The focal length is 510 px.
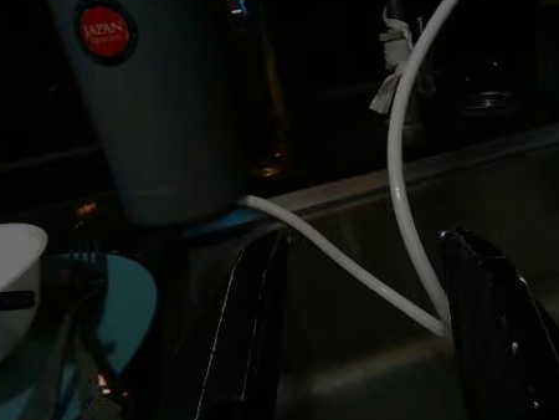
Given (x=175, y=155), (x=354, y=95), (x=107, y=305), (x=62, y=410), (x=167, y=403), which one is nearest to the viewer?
(x=167, y=403)

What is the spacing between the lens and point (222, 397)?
0.066m

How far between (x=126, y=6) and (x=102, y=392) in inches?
9.96

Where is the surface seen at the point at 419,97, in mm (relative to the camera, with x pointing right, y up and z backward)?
(140, 114, -497)

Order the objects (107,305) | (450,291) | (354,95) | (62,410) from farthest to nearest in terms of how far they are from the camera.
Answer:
(354,95)
(107,305)
(62,410)
(450,291)

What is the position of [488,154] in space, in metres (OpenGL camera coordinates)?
(0.204, 0.054, -0.476)

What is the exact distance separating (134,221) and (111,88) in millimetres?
111

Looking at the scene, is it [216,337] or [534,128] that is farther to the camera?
[534,128]

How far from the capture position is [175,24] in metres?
0.365

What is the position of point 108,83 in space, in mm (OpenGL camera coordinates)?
(-121, 91, -371)

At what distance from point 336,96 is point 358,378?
0.949ft

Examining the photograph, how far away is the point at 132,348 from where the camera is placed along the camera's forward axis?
23.9cm

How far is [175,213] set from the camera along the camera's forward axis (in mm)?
413

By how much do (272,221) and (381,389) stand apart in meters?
0.186

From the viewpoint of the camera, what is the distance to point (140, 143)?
1.279 feet

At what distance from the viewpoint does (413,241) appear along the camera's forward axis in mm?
332

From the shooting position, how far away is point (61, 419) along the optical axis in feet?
0.707

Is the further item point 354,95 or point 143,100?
point 354,95

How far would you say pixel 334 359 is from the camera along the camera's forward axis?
48.6cm

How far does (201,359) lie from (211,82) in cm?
35.1

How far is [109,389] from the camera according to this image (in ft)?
0.701

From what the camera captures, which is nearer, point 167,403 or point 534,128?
point 167,403

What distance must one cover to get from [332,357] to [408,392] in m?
0.076
